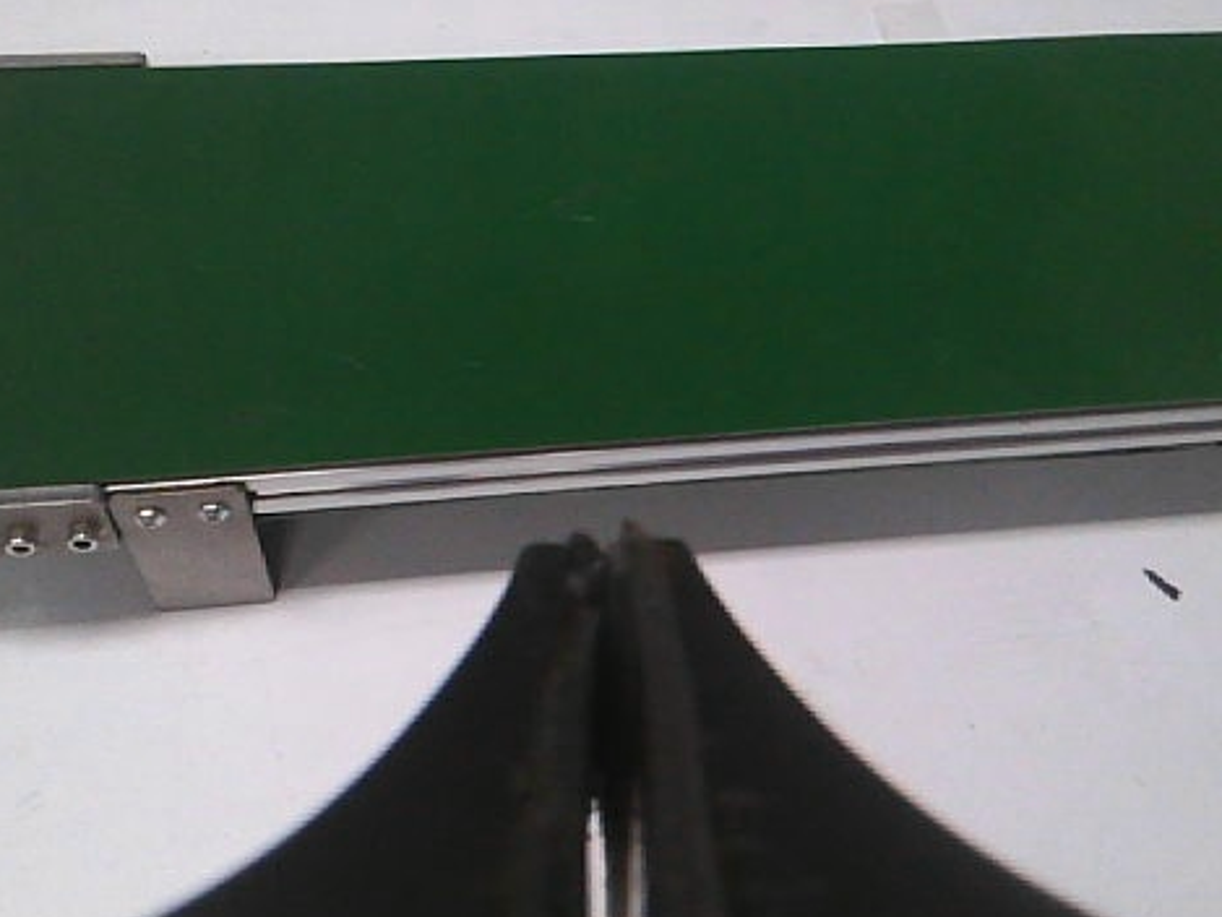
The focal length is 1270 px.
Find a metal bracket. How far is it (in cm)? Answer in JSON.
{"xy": [191, 535], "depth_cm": 33.6}
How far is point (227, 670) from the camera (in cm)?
36.4
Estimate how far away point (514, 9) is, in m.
0.532
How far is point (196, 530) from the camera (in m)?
0.334
